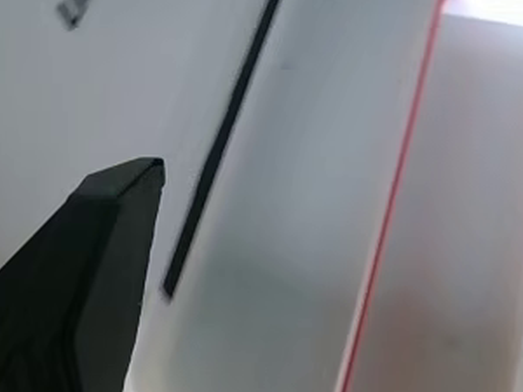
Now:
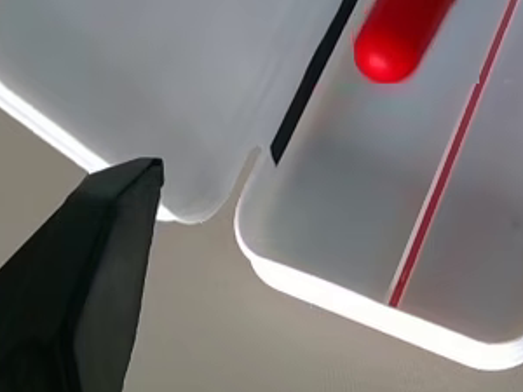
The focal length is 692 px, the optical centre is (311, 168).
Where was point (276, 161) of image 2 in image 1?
[169, 299]
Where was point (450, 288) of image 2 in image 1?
out of view
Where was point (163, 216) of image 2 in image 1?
out of view
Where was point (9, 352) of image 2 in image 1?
on the gripper
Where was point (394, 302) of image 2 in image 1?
out of view
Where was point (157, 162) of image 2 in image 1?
on the gripper
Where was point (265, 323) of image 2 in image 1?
out of view
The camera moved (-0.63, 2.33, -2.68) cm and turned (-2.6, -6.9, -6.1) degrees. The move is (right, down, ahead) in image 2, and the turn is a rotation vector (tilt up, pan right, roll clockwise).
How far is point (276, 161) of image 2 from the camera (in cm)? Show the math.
In image 1: (169, 299)
Lens distortion: small
Corrected for the turn = (169, 299) rotated by (2.6, 6.9, 6.1) degrees = (244, 254)
Disparity in y = 254 - 161 = 93 px
Pixels from centre = 254 - 168 = 86 px
Depth = (focal length * move down - pixels from centre * move ahead) / disparity = (692 * 2.33 - 86 * (-2.68)) / 93 = (1612.36 - (-230.48)) / 93 = 1842.84 / 93 = 19.8 cm
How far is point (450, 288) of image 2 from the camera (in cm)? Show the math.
In image 1: out of view, so can't triangulate
Depth ≈ 17.7 cm
